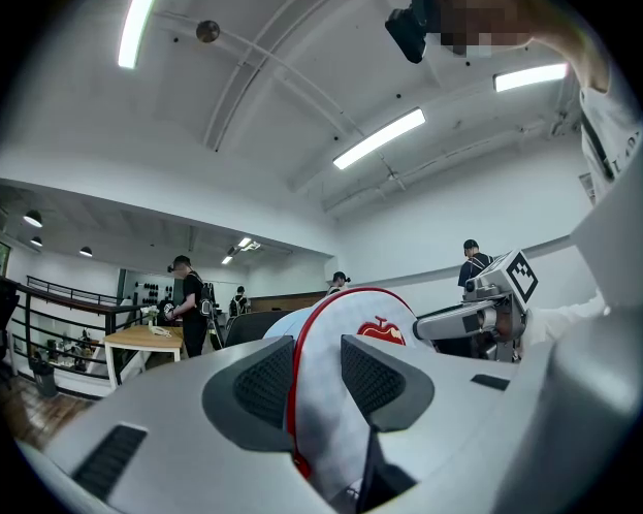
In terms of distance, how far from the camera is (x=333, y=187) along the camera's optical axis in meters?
3.028

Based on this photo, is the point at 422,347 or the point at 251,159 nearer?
the point at 422,347

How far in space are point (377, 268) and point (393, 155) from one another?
6.713 ft

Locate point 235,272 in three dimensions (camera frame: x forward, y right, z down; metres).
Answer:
(5.191, -3.092, 0.575)

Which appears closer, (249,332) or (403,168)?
(249,332)

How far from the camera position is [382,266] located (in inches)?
111.02

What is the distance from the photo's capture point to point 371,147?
5.231 ft

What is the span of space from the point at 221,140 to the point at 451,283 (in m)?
4.155

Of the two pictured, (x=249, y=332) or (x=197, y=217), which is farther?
(x=197, y=217)

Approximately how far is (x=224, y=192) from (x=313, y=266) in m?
2.832

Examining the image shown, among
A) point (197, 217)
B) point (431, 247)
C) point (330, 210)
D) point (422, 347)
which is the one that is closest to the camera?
point (422, 347)

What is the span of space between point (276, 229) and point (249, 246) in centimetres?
214.6

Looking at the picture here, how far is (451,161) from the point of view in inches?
76.38

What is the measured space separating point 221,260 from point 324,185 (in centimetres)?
435.3

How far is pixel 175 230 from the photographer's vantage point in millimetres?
3587

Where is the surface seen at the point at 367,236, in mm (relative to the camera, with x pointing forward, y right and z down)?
(3114, 954, -416)

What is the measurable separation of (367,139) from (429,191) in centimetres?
163.3

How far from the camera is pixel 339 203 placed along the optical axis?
3.209 meters

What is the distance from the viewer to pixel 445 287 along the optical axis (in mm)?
2101

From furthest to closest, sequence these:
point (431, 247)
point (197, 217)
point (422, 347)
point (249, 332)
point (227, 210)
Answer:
point (431, 247) > point (227, 210) > point (197, 217) > point (249, 332) > point (422, 347)

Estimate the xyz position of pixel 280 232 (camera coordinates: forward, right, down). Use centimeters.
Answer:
(250.7, -68.1, -40.2)

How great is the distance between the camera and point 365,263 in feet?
10.048

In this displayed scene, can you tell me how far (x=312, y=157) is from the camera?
7.813 feet
